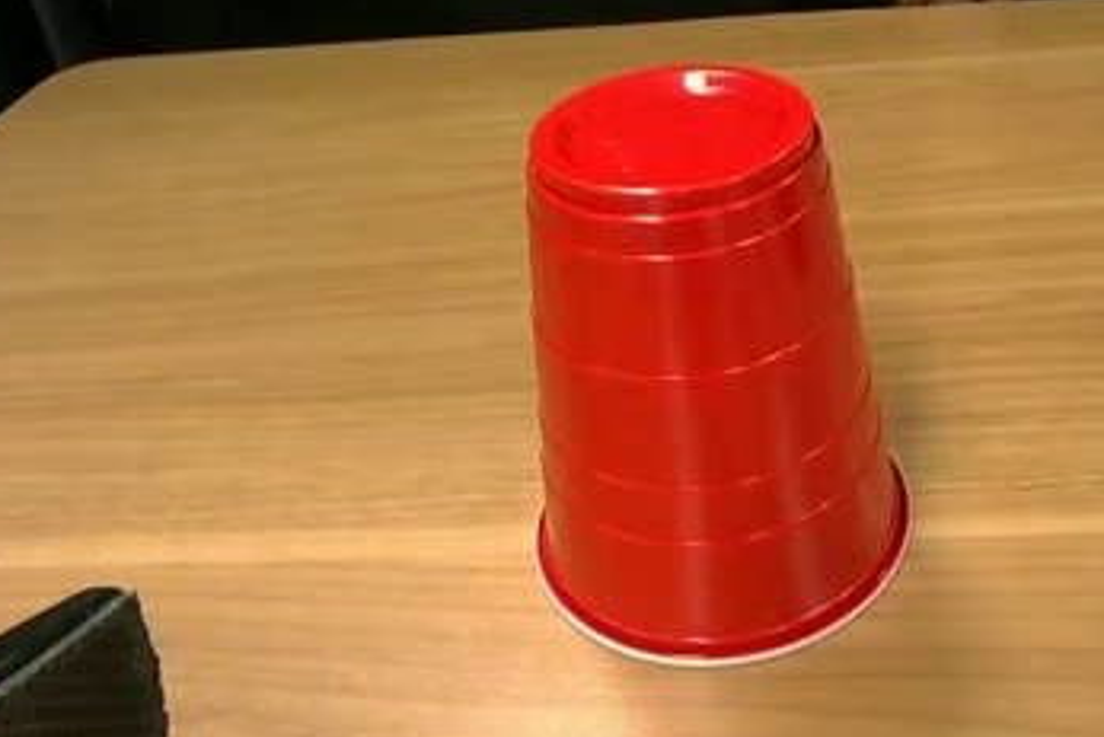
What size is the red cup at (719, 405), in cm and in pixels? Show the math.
True size ≈ 13.4 cm
Edges: (707, 70), (729, 663)
Size in the image = √((729 − 707)² + (663 − 70)²) = 593 px
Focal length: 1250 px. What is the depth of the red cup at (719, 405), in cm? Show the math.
Depth = focal length × true size ÷ size in the image = 1250 × 13.4 ÷ 593 = 28.2 cm
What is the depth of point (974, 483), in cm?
32.4
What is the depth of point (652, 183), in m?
0.242
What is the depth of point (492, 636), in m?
0.294
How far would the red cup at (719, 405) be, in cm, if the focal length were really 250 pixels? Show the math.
Depth = focal length × true size ÷ size in the image = 250 × 13.4 ÷ 593 = 5.6 cm
